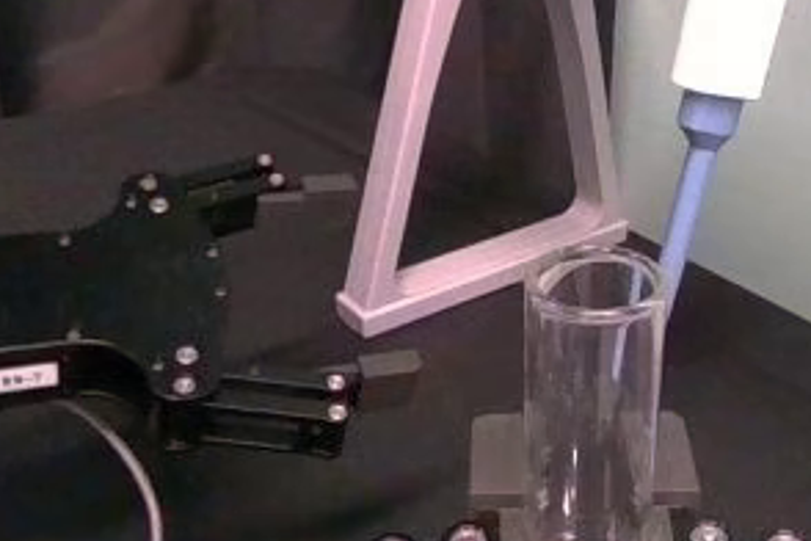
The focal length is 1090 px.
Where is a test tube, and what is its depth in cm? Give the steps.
Position in the image: (622, 313)
Opposite edges: (528, 459), (652, 459)
Span in the image = 652 - 528 = 124 px
Actual span ~ 1.6 cm
Depth = focal length * actual span / span in the image = 1090 * 1.6 / 124 = 14.1 cm
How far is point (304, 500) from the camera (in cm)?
40.4
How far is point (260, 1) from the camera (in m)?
0.81
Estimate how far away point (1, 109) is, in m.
0.71
